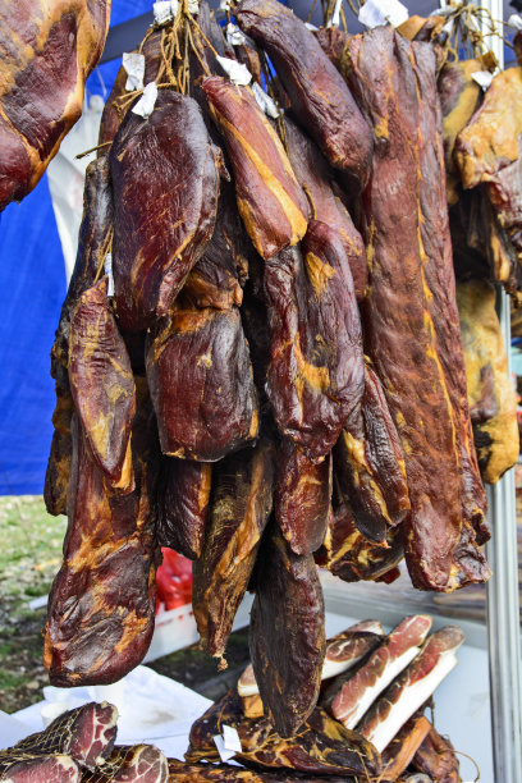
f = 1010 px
Give an estimate of the distance between the cured meat hanging from string @ (424, 315) and point (151, 100). Measure in cm. Roughly is fine.
=> 35 cm
So how far away from us is the cured meat hanging from string @ (424, 315) in this picture in cm? Roughly is fine.
=> 104 cm
Camera-to-point (151, 100) range in cm? Roughly is fine.
=> 89 cm
what's the real distance point (141, 584) to point (216, 610)
Measure in cm. Roughly is fine.
=> 8 cm
Compute the depth of point (192, 53) in camera coordinates. Measure in cm. Roughly is fine.
=> 93 cm
